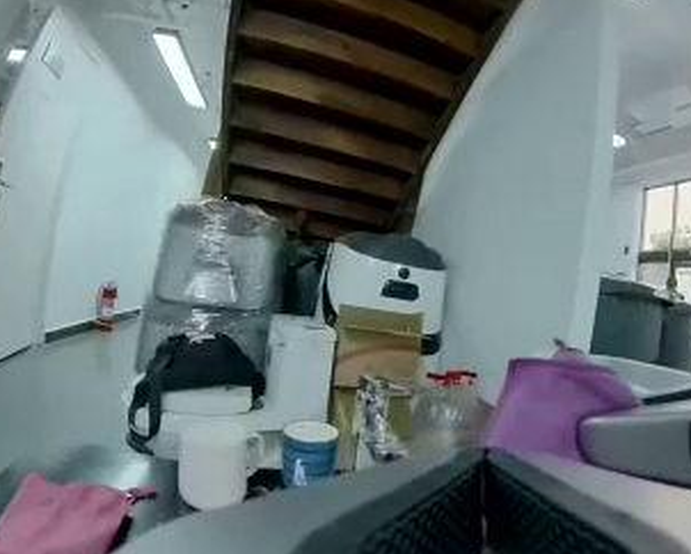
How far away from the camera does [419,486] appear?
0.261 ft

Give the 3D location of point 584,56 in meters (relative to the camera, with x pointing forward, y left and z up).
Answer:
(0.906, -0.784, 0.832)

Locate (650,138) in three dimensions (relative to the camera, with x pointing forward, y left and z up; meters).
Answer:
(4.633, -5.669, 2.892)

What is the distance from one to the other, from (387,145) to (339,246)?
0.91 m

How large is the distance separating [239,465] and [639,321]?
1369 mm

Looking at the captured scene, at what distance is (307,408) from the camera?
3.752 ft

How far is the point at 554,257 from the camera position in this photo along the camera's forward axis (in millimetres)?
938

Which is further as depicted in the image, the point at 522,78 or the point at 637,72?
the point at 637,72

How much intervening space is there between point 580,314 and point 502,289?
418 mm

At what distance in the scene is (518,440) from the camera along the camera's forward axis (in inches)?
5.70

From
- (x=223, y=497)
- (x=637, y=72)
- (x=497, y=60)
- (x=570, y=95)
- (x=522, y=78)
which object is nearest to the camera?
(x=223, y=497)

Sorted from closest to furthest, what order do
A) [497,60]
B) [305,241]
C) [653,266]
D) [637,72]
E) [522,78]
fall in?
1. [522,78]
2. [497,60]
3. [305,241]
4. [637,72]
5. [653,266]

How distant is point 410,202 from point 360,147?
70.2cm

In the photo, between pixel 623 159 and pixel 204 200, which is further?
pixel 623 159

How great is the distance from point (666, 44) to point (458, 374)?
584.2cm

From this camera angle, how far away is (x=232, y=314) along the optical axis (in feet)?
4.78

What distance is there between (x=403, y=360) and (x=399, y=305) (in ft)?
0.93

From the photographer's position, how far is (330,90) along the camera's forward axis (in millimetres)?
1852

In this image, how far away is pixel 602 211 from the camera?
2.698 feet

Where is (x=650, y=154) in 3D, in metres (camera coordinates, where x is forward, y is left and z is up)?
(4.882, -5.929, 2.666)

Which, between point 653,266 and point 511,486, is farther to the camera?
point 653,266

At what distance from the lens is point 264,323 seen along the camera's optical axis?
150.9 centimetres

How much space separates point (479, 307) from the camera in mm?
1389
